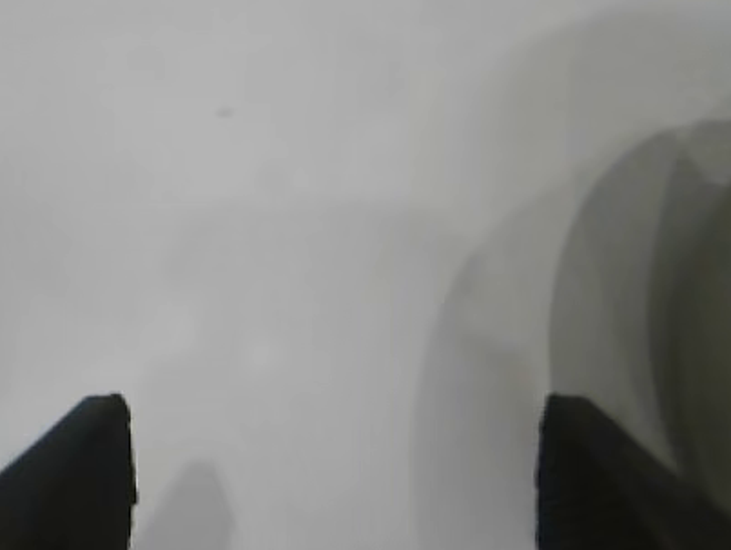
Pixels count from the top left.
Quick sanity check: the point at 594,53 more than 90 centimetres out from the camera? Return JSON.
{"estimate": false}
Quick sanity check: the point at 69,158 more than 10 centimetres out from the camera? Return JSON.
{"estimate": true}
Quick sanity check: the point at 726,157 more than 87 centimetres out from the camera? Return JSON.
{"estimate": false}
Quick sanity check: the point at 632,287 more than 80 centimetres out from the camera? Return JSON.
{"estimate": false}
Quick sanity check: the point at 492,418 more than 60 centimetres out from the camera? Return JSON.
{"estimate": false}
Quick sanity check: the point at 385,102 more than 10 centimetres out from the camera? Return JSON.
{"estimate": true}
